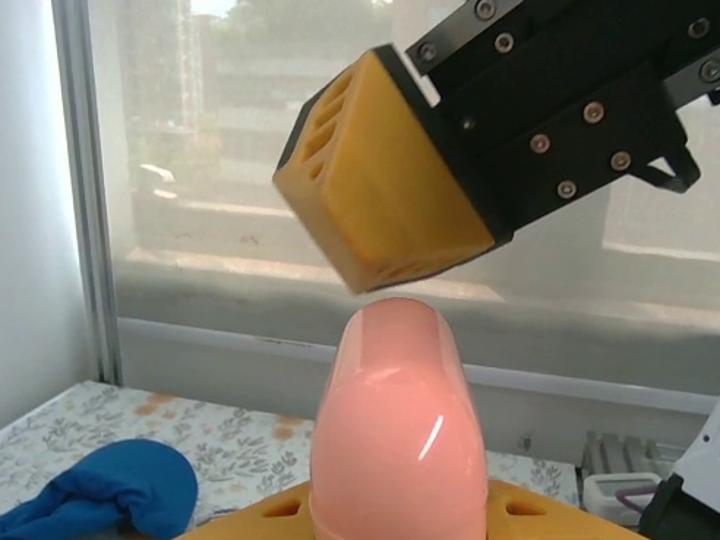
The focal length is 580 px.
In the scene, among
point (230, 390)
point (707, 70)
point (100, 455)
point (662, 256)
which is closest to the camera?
point (707, 70)

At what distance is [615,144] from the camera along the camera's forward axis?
148 mm

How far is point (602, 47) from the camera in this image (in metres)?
0.143

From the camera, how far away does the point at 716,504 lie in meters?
0.380

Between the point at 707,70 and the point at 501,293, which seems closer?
the point at 707,70

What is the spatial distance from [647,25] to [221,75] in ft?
2.427

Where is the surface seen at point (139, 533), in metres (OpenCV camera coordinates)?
(-0.216, 0.259, 0.563)

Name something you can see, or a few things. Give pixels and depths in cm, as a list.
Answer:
- pink charging case (398,447): 6.1 cm

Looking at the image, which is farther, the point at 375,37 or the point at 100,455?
the point at 375,37

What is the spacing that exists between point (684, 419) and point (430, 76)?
0.763 metres

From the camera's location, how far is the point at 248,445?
719 millimetres

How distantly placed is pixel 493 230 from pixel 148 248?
32.84 inches

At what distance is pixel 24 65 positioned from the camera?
763 millimetres

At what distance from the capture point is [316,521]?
0.066 m

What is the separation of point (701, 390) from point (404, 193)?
79.9 centimetres

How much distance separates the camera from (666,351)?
0.755m

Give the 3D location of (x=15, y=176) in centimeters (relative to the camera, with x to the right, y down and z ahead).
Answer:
(-44.0, -11.9, 76.7)

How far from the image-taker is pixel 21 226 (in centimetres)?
78.1
